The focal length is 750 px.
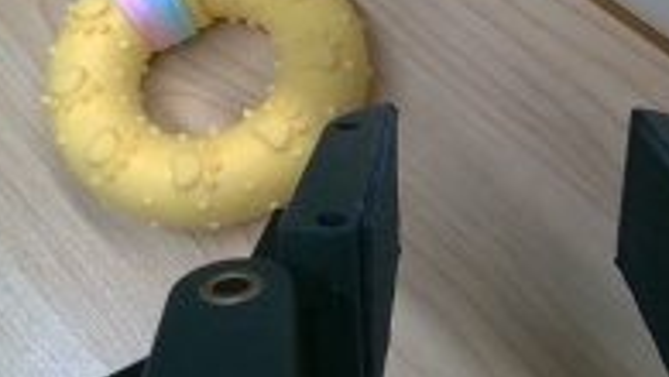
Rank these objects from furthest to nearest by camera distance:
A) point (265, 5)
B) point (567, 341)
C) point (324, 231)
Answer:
point (265, 5) > point (567, 341) > point (324, 231)

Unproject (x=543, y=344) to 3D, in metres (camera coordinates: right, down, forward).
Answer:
(0.041, 0.031, 0.144)

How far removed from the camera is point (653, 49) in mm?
161

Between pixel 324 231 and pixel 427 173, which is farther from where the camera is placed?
pixel 427 173

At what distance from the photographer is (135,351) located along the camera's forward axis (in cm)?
16.1

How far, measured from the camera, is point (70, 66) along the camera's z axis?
163 millimetres

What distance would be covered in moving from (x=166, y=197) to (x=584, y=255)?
8.5 centimetres

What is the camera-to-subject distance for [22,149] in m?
0.183

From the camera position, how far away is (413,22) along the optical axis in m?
0.176

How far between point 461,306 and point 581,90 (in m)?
0.056

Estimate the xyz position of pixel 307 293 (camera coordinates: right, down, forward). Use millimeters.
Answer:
(-3, 11, 80)

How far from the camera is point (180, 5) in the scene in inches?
6.67

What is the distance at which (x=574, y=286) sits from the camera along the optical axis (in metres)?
0.147

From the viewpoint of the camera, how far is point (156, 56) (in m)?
0.186

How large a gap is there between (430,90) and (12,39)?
0.346 feet

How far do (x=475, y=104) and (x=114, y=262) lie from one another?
0.085m

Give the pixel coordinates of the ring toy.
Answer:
[207, 77]
